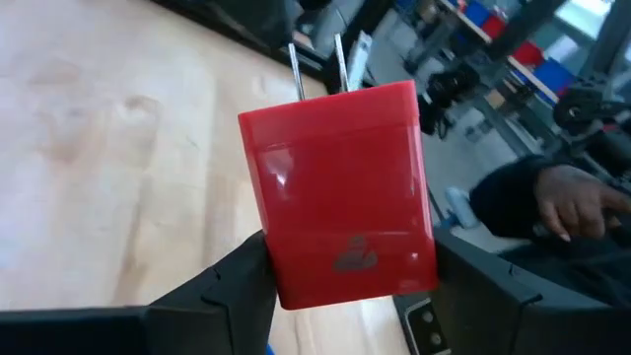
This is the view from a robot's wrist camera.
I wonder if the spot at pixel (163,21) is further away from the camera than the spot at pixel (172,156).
yes
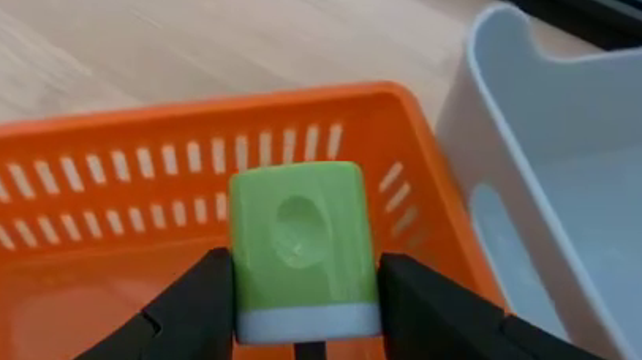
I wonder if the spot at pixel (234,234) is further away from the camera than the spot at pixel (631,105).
no
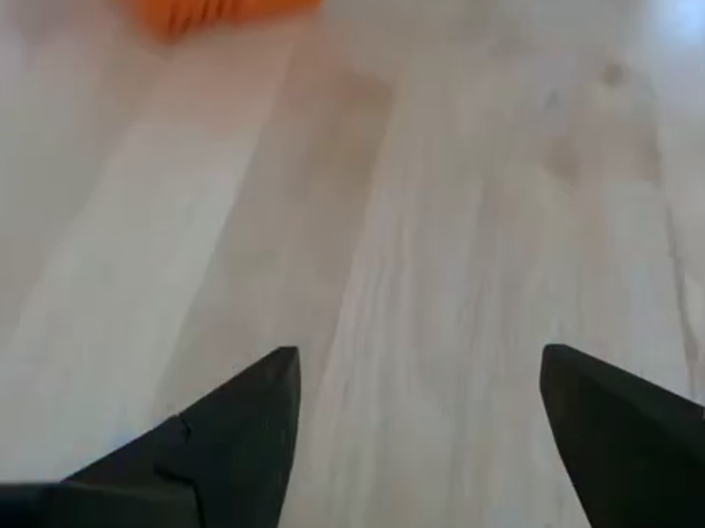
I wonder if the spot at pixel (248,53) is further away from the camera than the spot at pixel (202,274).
yes
